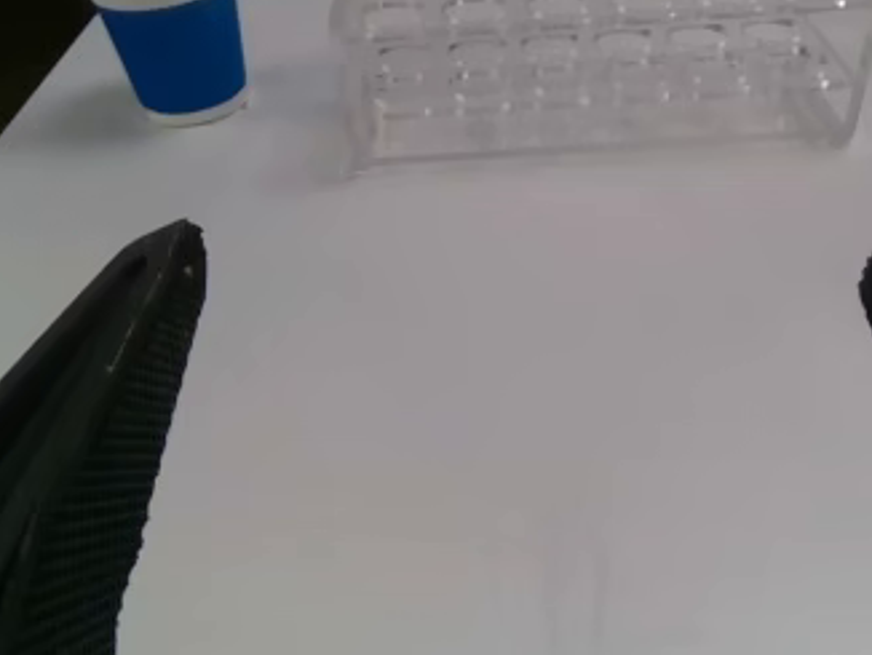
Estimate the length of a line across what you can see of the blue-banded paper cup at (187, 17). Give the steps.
True size ≈ 6.2 cm
Endpoints: (108, 27), (236, 12)
Apparent size = sqrt((236 - 108)^2 + (27 - 12)^2) = 129 px
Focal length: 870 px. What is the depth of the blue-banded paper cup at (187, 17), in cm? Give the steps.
Distance = focal length * true size / apparent size = 870 * 6.2 / 129 = 41.8 cm
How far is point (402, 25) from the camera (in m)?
0.385
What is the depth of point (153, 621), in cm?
24.4
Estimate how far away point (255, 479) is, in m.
0.280
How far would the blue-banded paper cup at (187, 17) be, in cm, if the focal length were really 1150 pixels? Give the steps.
Distance = focal length * true size / apparent size = 1150 * 6.2 / 129 = 55.3 cm
